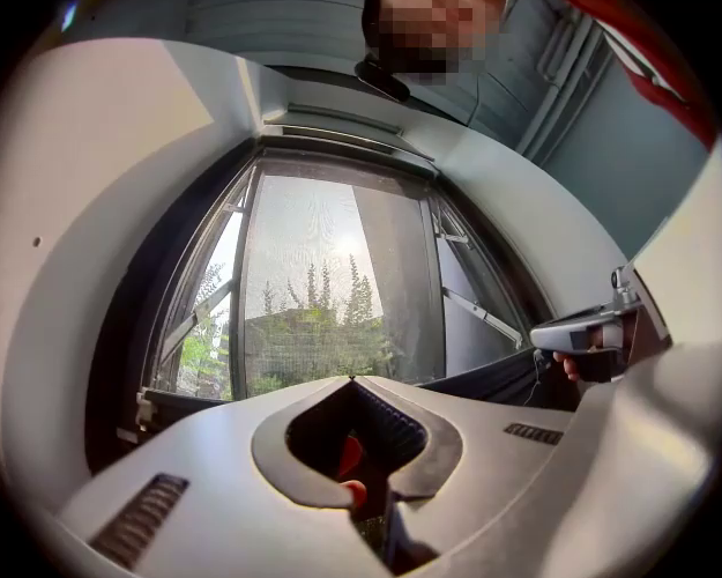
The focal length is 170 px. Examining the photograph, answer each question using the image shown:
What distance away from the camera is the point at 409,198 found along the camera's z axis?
0.69 metres

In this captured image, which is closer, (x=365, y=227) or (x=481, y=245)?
(x=481, y=245)

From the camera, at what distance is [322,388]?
0.08 meters

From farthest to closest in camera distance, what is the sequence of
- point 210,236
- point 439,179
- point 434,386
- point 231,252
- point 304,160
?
point 439,179
point 304,160
point 231,252
point 210,236
point 434,386

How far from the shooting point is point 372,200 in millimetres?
634

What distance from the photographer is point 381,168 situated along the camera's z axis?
57.8 cm

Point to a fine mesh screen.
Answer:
(324, 283)

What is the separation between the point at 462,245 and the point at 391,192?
35.3 centimetres

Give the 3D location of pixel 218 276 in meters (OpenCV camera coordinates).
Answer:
(-0.333, -0.030, 0.340)

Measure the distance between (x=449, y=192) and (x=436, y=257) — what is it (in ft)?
0.84

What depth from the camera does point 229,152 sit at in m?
0.30

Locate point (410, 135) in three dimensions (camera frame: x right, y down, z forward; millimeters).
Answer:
(301, -909, 826)

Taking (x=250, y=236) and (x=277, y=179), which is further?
(x=277, y=179)

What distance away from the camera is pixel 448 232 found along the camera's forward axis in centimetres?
60.0

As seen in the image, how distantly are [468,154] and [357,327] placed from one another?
75.9 centimetres

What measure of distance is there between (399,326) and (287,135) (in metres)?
0.78

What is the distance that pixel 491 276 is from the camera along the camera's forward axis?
42.0 centimetres

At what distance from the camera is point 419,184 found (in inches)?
25.42
